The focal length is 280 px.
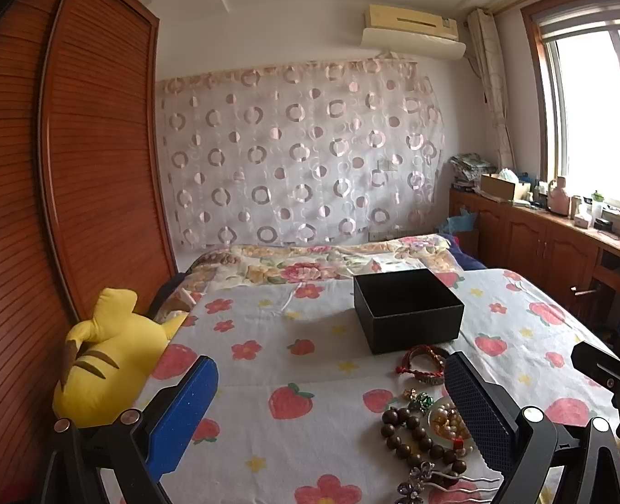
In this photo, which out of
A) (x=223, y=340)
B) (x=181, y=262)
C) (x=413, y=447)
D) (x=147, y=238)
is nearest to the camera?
(x=413, y=447)

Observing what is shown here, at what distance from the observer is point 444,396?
0.772ft

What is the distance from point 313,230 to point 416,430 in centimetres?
208.2

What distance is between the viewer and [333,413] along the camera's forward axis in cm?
25.2

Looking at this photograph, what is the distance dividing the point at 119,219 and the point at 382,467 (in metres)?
1.096

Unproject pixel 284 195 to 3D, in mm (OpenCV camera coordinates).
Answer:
(-203, -440, 2157)

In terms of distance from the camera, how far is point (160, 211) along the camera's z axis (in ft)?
3.980

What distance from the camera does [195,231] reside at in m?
2.198

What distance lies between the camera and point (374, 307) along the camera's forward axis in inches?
16.96

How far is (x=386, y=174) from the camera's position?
6.981ft

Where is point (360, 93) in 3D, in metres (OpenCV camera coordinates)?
(0.362, -1.243, 1.919)

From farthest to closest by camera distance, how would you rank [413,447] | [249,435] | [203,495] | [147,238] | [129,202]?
[147,238] > [129,202] > [249,435] > [413,447] > [203,495]

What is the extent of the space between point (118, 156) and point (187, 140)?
124.0 cm

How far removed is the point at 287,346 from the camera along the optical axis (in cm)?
36.7

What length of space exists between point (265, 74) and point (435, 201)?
1.731m

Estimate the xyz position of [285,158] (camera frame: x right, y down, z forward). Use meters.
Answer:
(-0.193, -0.712, 2.067)

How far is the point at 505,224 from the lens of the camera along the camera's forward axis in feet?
4.992

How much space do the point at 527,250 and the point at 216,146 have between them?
226.8 cm

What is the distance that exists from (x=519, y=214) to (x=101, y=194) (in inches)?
82.42

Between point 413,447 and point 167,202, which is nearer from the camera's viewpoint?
point 413,447

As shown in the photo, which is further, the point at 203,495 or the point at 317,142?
the point at 317,142

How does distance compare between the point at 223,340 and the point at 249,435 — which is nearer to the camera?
the point at 249,435

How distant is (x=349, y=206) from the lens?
7.265 ft
